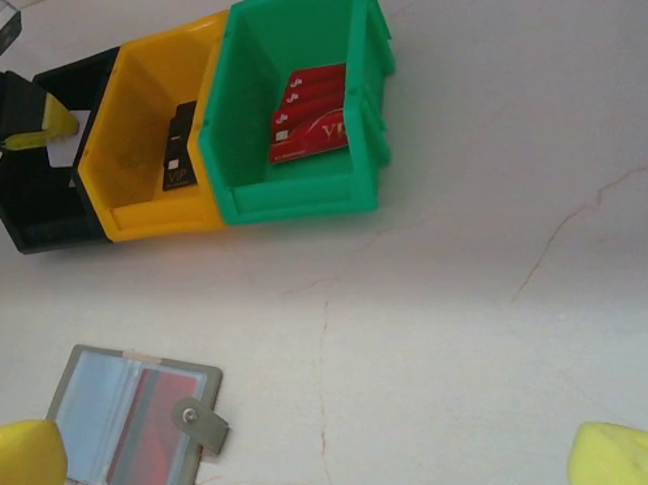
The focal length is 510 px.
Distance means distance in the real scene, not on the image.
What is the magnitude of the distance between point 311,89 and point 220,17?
95 mm

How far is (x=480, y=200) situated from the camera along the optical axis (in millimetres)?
341

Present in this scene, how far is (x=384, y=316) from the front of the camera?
1.092 feet

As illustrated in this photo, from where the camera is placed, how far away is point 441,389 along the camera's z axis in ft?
0.98

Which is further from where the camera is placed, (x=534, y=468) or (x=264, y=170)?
(x=264, y=170)

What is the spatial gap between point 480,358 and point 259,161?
0.757ft

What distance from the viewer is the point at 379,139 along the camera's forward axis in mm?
358

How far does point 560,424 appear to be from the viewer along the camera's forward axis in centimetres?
26.6

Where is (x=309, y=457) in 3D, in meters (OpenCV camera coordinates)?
(-0.009, 0.134, 0.312)

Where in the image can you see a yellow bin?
(143, 148)

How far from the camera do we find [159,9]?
63.0cm

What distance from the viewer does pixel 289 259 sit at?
384 mm

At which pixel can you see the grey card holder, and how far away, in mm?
(137, 428), 366 mm

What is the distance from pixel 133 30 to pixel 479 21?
1.416 ft

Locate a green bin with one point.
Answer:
(254, 109)

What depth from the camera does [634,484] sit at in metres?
0.08

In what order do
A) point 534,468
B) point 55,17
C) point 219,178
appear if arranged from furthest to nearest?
1. point 55,17
2. point 219,178
3. point 534,468

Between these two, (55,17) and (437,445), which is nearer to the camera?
(437,445)

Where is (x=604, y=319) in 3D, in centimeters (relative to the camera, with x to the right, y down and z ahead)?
(15.3, 4.2, 28.0)

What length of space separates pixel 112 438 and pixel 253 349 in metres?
0.13
